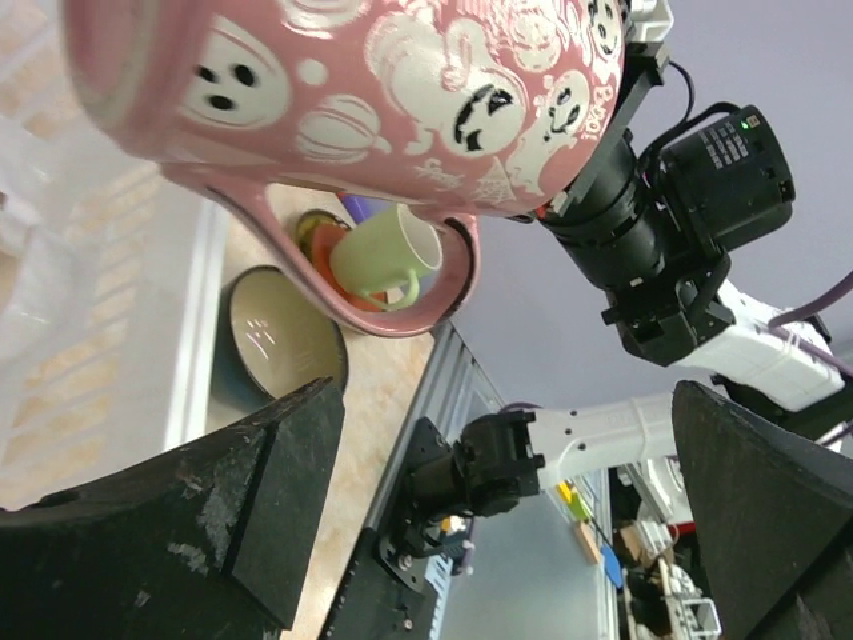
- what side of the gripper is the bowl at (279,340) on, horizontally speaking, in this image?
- Left.
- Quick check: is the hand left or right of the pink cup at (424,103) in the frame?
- Right.
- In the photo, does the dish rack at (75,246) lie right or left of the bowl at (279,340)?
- Left.
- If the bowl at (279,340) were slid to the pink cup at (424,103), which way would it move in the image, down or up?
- Up.
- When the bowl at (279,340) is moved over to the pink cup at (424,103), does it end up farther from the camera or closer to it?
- Closer.
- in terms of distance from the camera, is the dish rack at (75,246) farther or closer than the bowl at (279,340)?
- Closer.
